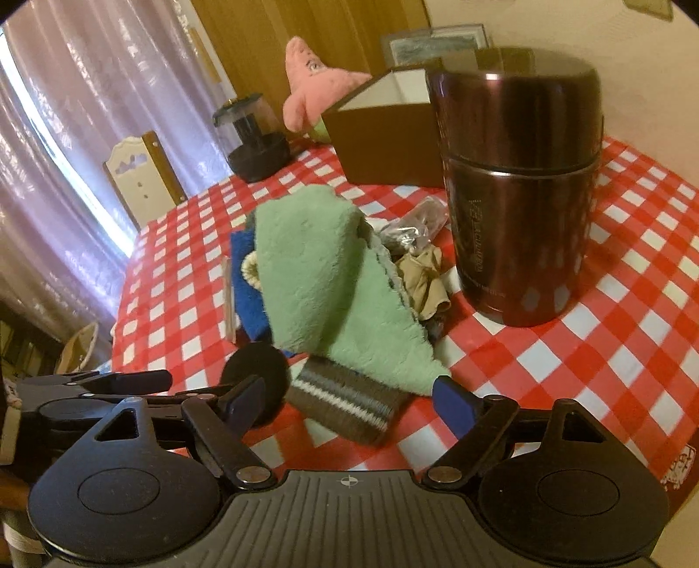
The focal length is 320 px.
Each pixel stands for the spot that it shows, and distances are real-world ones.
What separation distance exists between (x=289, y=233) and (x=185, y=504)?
0.22 metres

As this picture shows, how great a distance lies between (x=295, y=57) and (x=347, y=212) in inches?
19.85

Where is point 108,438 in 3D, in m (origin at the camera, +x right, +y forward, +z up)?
(-0.061, 0.063, -0.035)

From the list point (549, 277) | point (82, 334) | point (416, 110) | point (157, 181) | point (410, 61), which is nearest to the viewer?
point (549, 277)

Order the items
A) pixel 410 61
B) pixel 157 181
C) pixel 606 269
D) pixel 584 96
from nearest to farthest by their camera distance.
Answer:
pixel 584 96 → pixel 606 269 → pixel 410 61 → pixel 157 181

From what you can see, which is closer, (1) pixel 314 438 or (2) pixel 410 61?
(1) pixel 314 438

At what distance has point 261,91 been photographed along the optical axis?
0.57m

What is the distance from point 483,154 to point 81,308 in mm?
2038

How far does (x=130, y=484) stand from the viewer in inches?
1.78

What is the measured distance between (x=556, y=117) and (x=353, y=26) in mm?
673

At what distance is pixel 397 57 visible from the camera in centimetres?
52.5

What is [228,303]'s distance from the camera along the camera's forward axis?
1.020 feet

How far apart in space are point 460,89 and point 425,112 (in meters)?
0.20

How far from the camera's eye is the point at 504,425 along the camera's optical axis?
0.243 ft

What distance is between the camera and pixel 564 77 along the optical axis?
0.326 feet

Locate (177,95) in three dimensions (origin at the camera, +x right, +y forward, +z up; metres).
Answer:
(-0.725, 1.067, 0.890)

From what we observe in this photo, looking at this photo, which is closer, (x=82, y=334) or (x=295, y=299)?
(x=295, y=299)

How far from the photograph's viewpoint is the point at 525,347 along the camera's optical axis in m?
0.22

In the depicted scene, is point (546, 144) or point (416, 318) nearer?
point (546, 144)

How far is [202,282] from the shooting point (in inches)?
16.61

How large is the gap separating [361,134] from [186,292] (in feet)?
1.03

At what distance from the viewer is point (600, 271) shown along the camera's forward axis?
0.769ft

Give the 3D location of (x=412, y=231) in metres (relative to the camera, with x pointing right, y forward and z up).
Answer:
(0.061, 0.289, 0.064)
